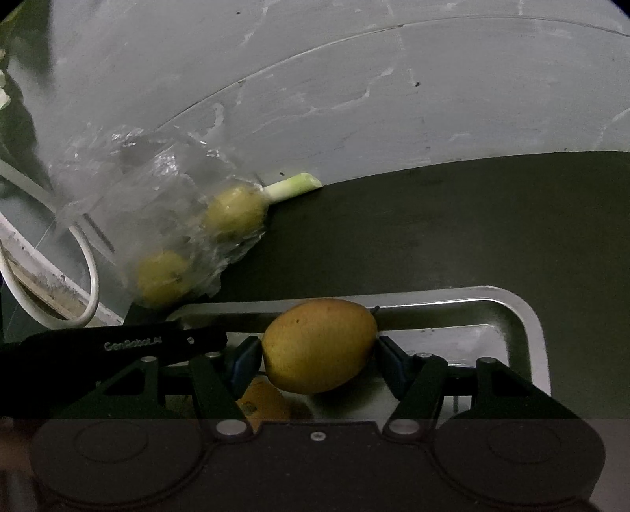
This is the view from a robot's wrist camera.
Input: Which is further off, pixel (438, 246) or pixel (412, 164)?
Output: pixel (412, 164)
Input: Depth estimate for pixel (311, 146), please. Give it in mm. A rough figure will do. Leave out the unit.
Output: 281
Input: Determine whether pixel (359, 124) is positioned at a distance of less than 400 millimetres from the camera.
Output: Yes.
Input: Camera-to-pixel (130, 140) range? Give it in mm. A rough figure will do. Leave out the unit.
Output: 255
